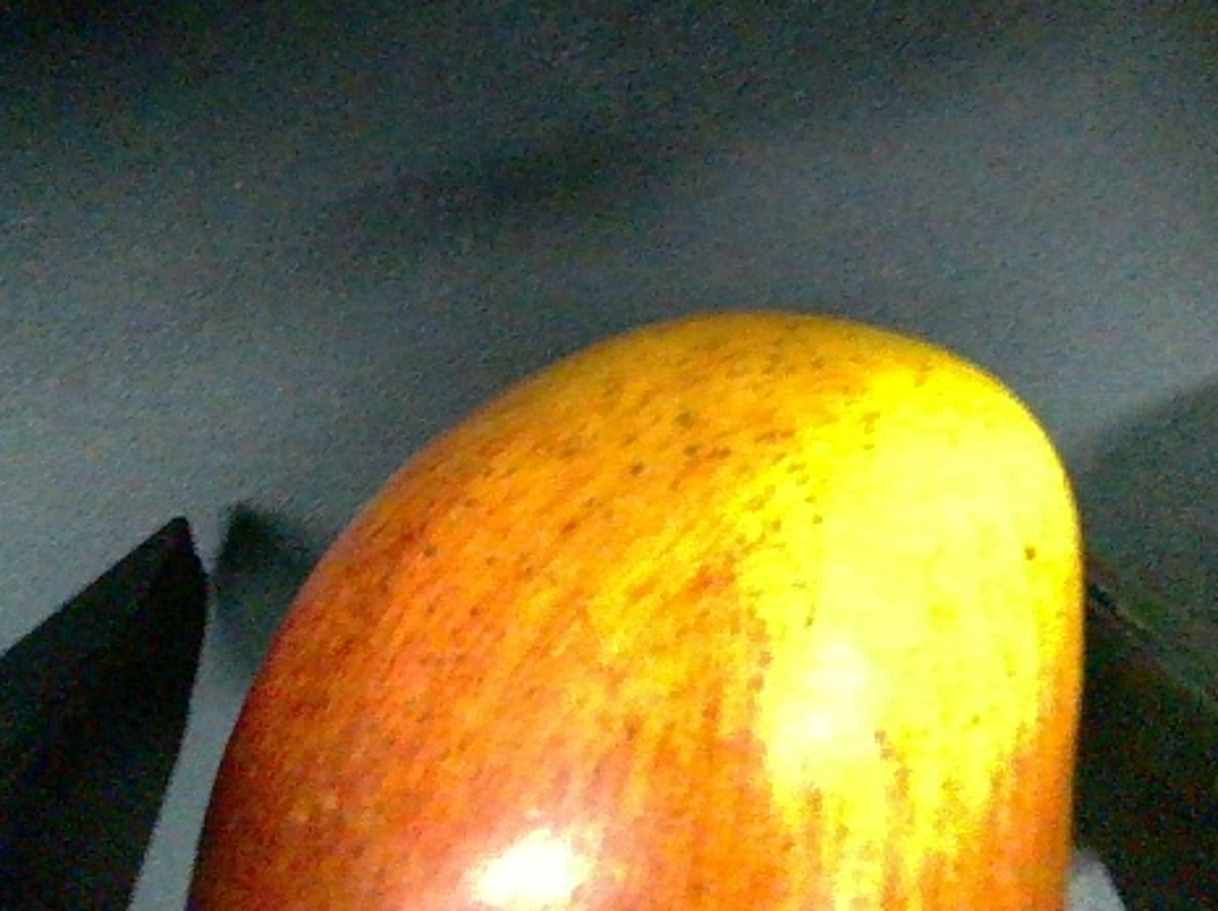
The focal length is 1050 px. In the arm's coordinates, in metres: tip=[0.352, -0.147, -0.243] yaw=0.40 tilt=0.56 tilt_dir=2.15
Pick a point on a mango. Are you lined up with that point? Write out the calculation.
Mango: pixel (679, 642)
Going straight down, the gripper lands at: (580, 547)
Error right in the picture ≈ 0.006 m
Error up in the picture ≈ 0.002 m
Picture right, in the arm's axes = (cos(yaw), sin(yaw)) = (cos(0.40), sin(0.40)) = (0.921, 0.389)
Picture up, in the arm's axes = (-sin(yaw), cos(yaw)) = (-0.389, 0.921)
Move = error right × picture right + error up × picture up = 0.006 × (0.921, 0.389) + 0.002 × (-0.389, 0.921) = (0.005, 0.004) m
Target = tip + move = (0.352, -0.147) + (0.005, 0.004) = (0.357, -0.143) m
Distance to move = √(0.005² + 0.004²) = 0.006 m
Lined up (within 0.02 m)? 0.006 < 0.02, so yes
